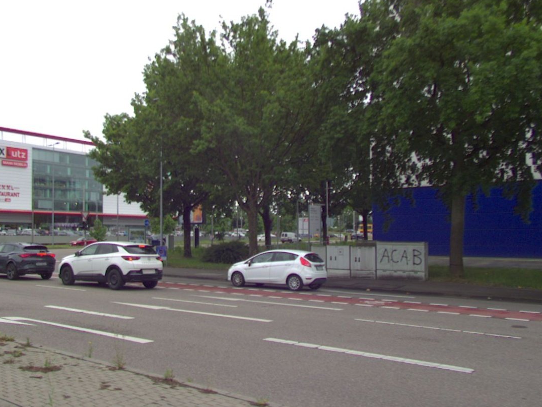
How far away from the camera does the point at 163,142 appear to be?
26.9 m

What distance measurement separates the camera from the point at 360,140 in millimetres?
23388

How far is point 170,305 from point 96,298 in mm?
2520

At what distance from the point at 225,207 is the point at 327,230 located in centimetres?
1051

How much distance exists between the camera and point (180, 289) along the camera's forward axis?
1754 centimetres

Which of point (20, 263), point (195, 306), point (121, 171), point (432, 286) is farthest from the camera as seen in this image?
point (121, 171)

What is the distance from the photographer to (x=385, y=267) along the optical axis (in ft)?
74.4

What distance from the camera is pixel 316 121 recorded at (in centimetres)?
2740

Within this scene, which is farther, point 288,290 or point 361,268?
point 361,268

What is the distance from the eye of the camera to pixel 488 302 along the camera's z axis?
1586cm

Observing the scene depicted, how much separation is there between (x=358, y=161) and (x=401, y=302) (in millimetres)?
12481

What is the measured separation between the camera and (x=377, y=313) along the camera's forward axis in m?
11.7

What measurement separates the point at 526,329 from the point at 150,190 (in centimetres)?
3215

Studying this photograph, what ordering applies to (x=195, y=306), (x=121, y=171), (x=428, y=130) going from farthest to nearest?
(x=121, y=171), (x=428, y=130), (x=195, y=306)

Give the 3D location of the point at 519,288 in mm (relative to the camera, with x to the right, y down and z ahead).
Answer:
(8940, 3056, 19829)

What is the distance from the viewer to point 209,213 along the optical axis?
43.5 metres

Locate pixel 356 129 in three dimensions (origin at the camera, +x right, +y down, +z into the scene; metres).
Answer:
(3.35, -2.89, 21.08)

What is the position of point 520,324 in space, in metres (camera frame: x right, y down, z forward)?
(5.07, 2.43, 11.18)

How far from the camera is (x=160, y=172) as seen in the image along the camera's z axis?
30.4 metres

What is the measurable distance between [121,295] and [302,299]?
215 inches

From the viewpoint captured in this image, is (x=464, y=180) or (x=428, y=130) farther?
(x=428, y=130)

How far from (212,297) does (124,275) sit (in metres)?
3.09

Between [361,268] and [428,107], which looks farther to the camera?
[361,268]
